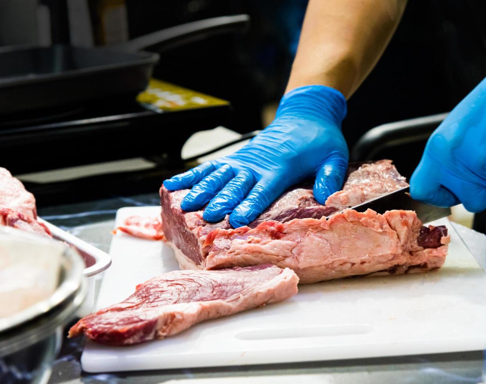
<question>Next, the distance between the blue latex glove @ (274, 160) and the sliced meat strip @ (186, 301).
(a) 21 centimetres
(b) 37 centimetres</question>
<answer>a</answer>
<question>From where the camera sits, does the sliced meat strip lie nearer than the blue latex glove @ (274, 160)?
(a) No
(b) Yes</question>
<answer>b</answer>
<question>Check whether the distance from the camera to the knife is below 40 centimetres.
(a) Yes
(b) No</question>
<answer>b</answer>
